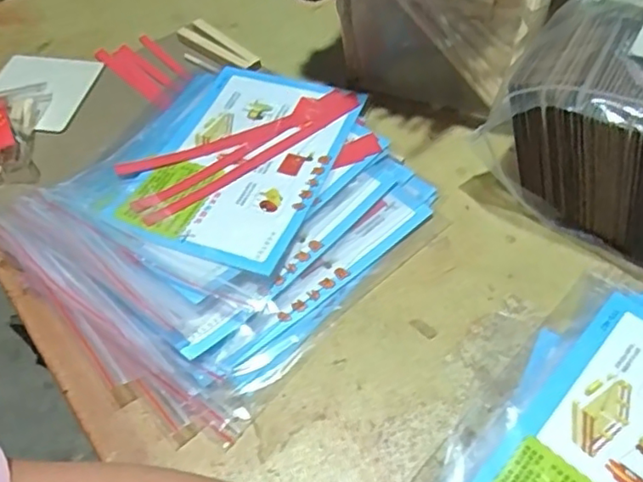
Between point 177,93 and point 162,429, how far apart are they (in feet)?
1.073

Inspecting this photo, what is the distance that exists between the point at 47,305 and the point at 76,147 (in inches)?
6.95

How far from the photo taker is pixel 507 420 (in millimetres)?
356

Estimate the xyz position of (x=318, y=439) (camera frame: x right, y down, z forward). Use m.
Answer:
(-0.002, 0.120, 0.359)

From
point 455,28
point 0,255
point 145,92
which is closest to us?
point 0,255

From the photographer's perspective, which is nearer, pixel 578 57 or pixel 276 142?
pixel 578 57

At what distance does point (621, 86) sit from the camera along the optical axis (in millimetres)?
368

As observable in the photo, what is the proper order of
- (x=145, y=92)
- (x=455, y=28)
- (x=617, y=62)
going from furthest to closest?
1. (x=145, y=92)
2. (x=455, y=28)
3. (x=617, y=62)

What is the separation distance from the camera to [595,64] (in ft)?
1.268

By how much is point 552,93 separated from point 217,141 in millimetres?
267

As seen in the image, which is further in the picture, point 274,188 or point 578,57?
point 274,188

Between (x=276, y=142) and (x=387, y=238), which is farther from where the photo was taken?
(x=276, y=142)

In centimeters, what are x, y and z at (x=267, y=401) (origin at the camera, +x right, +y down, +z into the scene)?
(-3.4, 10.1, 37.2)

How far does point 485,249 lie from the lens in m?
0.440

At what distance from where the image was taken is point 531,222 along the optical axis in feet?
1.491

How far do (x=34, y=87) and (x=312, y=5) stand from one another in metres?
0.305

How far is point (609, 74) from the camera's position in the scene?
0.381m

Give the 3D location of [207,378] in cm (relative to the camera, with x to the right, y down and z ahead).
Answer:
(-7.2, 8.7, 37.2)

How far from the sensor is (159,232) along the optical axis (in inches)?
16.93

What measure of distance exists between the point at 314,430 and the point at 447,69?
0.345 metres

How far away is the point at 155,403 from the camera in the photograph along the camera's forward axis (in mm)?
367

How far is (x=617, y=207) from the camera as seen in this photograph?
0.405 meters

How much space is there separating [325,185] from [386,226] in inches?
2.33
